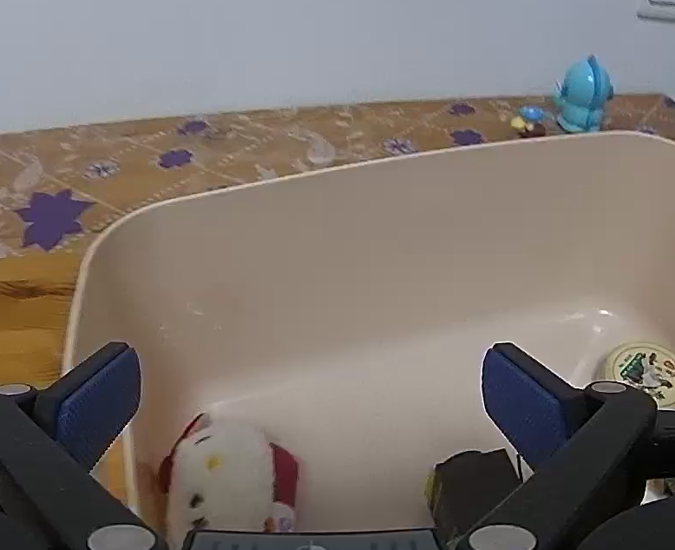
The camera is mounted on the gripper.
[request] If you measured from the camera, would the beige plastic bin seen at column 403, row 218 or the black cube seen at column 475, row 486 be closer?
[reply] The black cube, it seems.
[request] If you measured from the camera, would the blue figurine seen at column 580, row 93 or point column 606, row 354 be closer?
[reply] Point column 606, row 354, it seems.
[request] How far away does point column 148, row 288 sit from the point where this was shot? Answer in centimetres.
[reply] Estimated at 27.0 cm.
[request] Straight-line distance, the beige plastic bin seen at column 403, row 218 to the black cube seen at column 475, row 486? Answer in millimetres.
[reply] I get 125 mm.
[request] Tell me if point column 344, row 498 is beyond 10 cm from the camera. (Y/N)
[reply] Y.
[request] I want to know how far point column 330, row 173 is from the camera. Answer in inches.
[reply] I'd estimate 10.8 in.
